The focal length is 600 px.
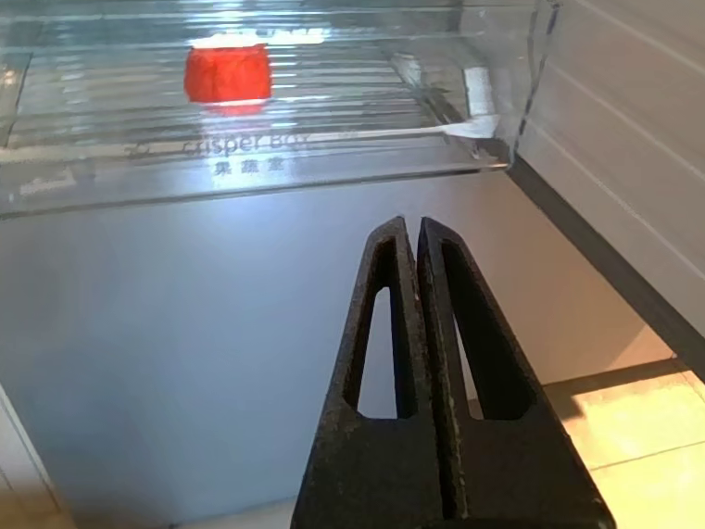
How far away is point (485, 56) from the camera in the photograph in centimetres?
50.3

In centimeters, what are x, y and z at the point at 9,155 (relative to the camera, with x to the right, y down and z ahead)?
(-24.4, -7.8, 42.7)

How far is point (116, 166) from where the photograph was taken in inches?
18.19

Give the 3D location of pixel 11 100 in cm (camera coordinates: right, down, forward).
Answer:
(-23.2, -11.2, 40.7)

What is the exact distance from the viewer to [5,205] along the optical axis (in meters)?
0.443

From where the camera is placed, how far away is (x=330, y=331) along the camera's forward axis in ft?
2.774

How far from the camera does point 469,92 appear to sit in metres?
0.534

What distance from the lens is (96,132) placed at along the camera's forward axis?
0.443 m

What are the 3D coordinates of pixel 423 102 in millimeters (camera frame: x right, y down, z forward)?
(65, -148, 539)

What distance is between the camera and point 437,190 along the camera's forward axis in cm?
76.8

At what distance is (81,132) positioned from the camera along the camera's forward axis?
1.437ft

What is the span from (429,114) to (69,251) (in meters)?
0.424

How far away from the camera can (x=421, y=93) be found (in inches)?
20.99

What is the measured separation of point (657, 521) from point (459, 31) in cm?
107.3
